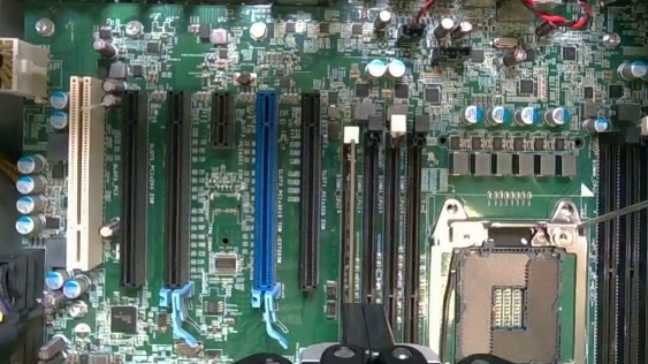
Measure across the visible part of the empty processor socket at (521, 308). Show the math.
Real size ~ 4.8 cm
Edges: (457, 308), (557, 308)
Size in pixels = 557 - 457 = 100 px
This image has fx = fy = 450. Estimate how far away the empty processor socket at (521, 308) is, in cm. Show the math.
Distance = focal length * real size / size in pixels = 450 * 4.8 / 100 = 21.6 cm
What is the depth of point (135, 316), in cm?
21.2
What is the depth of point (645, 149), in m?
0.216
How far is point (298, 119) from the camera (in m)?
0.217
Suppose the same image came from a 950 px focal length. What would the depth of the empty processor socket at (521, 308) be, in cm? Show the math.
Distance = focal length * real size / size in pixels = 950 * 4.8 / 100 = 45.6 cm
